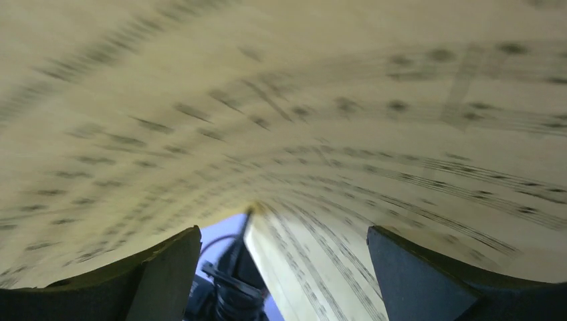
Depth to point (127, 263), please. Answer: About 92 mm.
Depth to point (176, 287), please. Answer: About 113 mm.
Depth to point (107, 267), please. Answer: About 87 mm.
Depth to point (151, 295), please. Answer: About 92 mm.
